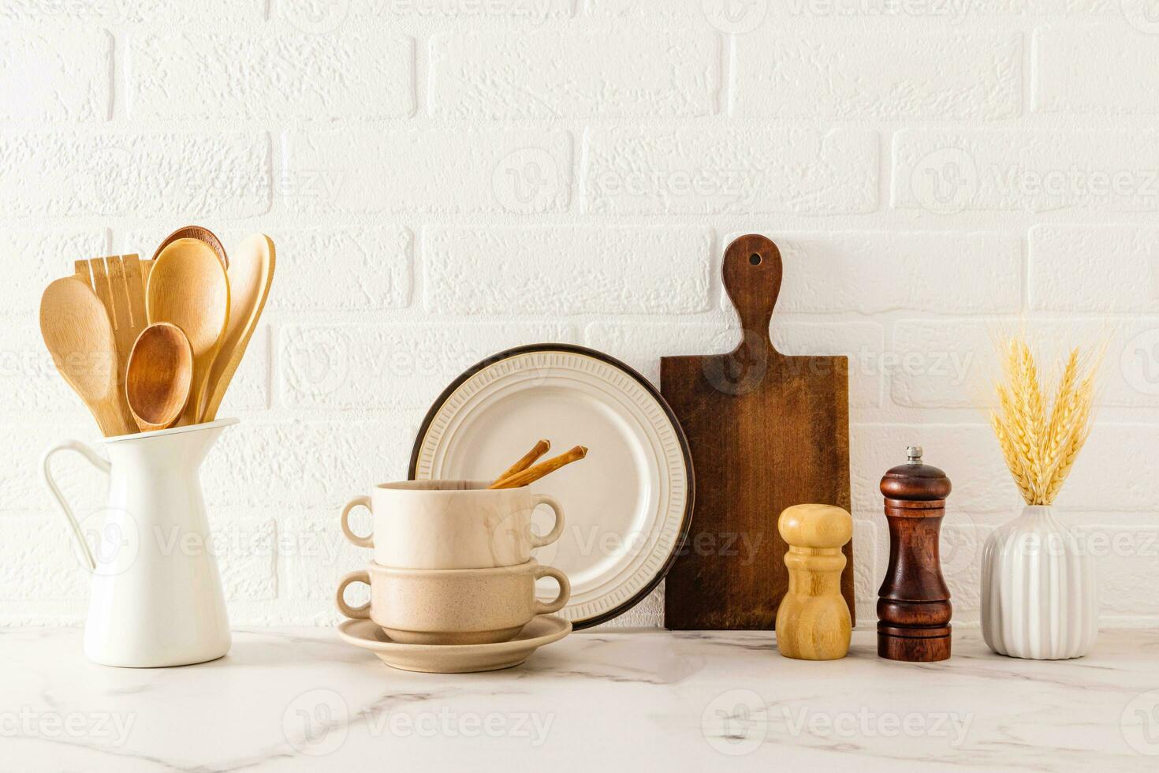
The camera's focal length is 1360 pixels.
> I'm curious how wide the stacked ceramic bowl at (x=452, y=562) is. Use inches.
6.2 in.
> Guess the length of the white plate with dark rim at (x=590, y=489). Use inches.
9.2 in.
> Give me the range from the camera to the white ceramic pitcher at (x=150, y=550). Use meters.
1.002 m.
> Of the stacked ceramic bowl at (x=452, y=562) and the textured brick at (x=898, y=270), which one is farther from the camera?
The textured brick.
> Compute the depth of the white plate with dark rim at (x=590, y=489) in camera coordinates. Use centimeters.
115.4 cm.
